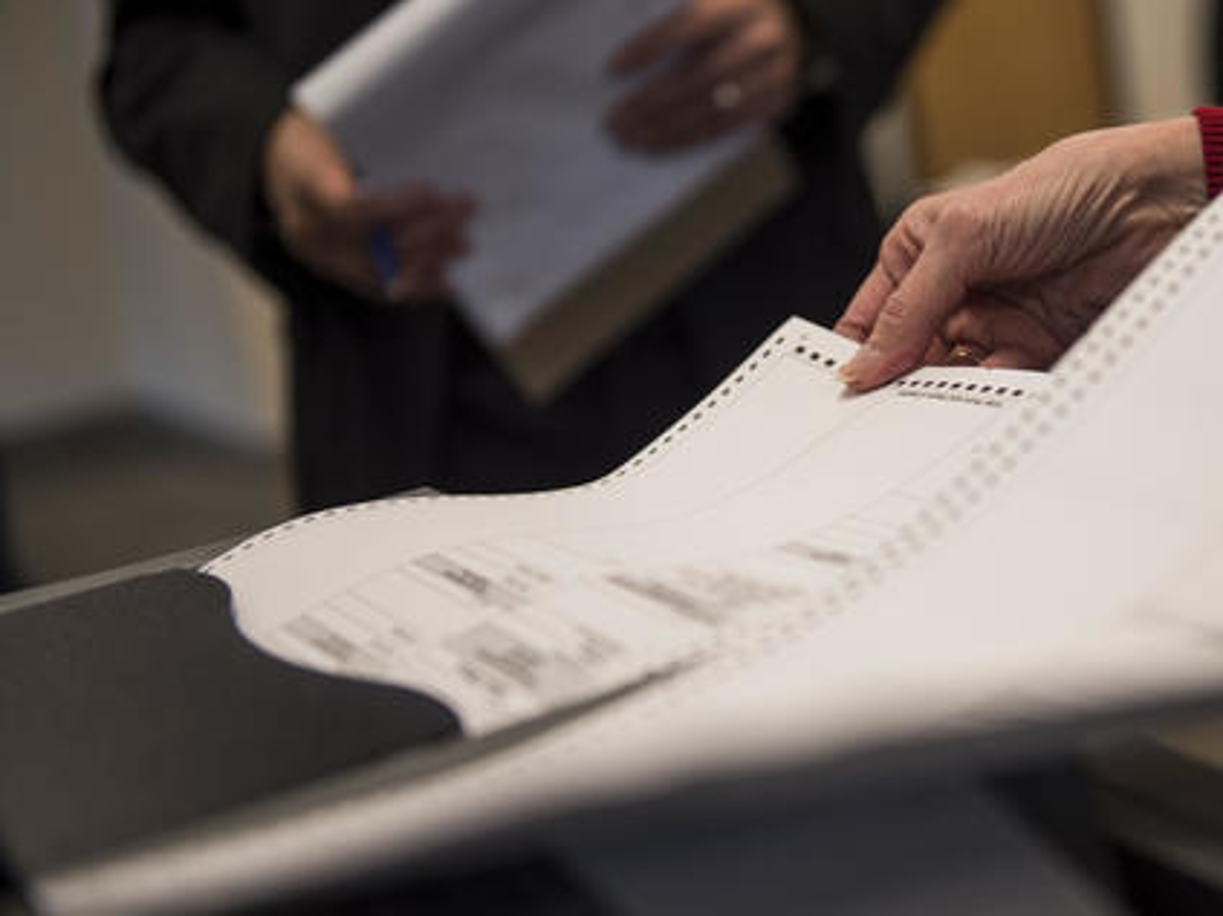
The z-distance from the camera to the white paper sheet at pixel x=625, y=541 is one thousand two millimetres.
